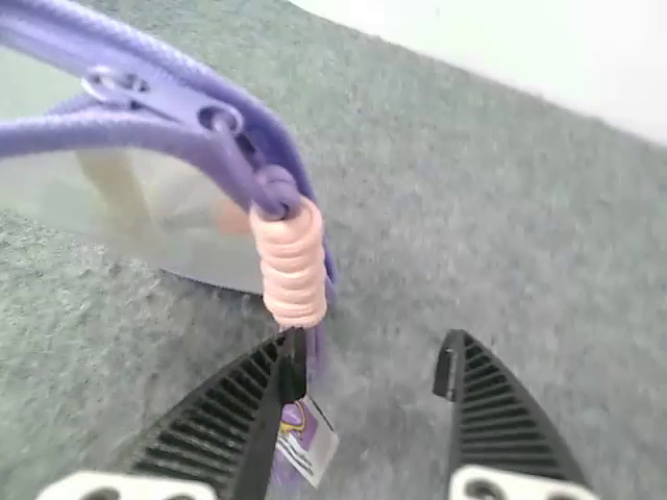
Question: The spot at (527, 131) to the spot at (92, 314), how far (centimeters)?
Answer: approximately 33.5 centimeters

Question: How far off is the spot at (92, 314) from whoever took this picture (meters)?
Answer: approximately 0.263 meters

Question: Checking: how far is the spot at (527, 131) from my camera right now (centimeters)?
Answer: approximately 37.6 centimeters

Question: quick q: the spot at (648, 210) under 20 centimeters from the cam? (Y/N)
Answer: N

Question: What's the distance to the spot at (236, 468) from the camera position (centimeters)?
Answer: approximately 8.1 centimeters

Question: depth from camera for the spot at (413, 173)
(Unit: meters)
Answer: approximately 0.342 meters

